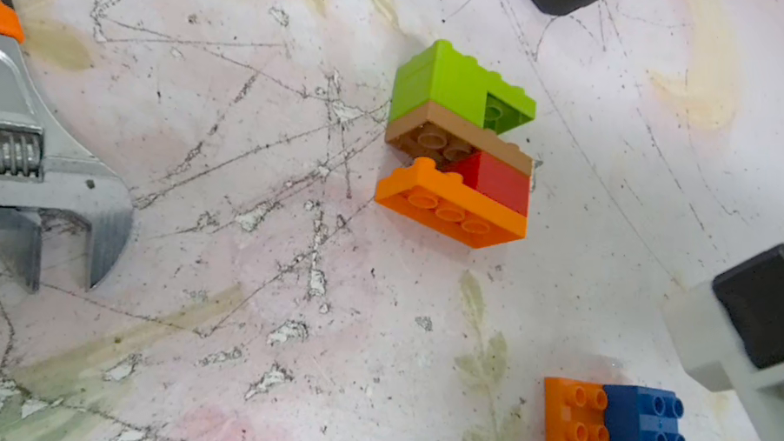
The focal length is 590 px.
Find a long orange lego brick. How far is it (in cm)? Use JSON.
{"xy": [427, 194], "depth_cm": 25.0}
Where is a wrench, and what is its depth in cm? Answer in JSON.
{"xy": [27, 172], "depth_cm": 18.7}
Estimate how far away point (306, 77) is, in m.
0.260
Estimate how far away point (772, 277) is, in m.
0.177
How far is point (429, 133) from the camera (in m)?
0.262
